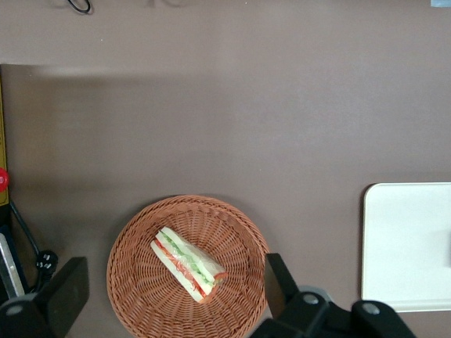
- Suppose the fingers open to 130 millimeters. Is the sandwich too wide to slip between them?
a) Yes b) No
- b
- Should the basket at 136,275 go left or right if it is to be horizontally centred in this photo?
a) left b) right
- b
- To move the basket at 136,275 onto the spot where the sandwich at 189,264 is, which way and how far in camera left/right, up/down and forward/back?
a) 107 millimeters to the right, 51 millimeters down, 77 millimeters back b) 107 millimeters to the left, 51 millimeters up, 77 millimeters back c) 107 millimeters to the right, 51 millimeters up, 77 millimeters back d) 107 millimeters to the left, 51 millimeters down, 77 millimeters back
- c
